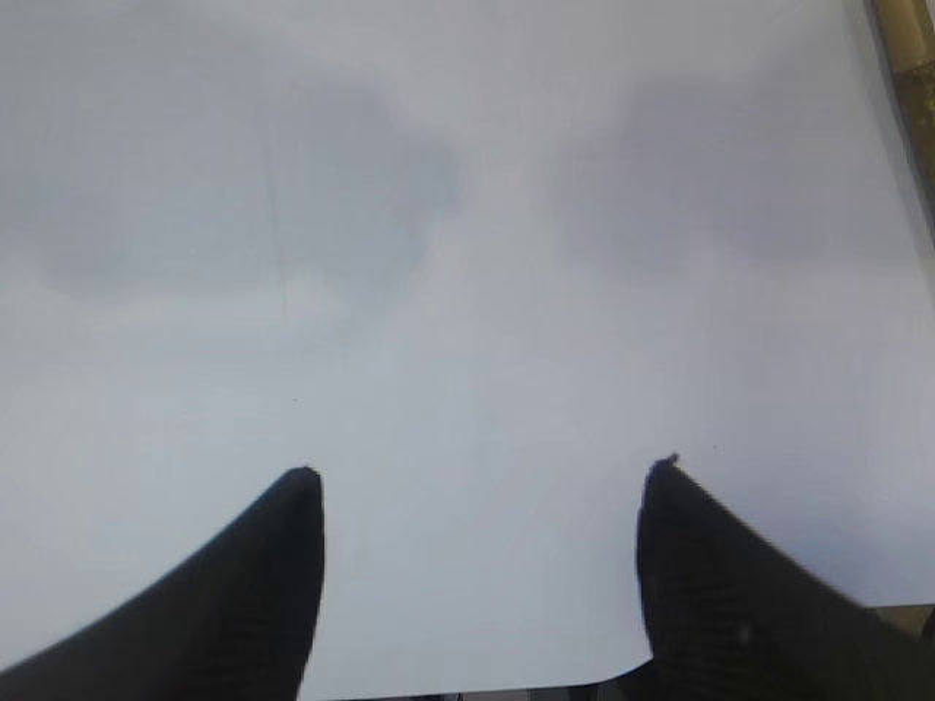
- Left or right: which way must the jaws travel to line up with the gold glitter glue pen at (913,66)? Tell me briefly.
- Right, as far as I can tell.
- find the forward offset of the gold glitter glue pen at (913,66) from the fingertips along the approach axis
Tell me briefly.
- About 134 millimetres, forward only.
- gripper cam: up or down to line up with the gold glitter glue pen at (913,66)? Tell me briefly.
- Up in the wrist-cam view.
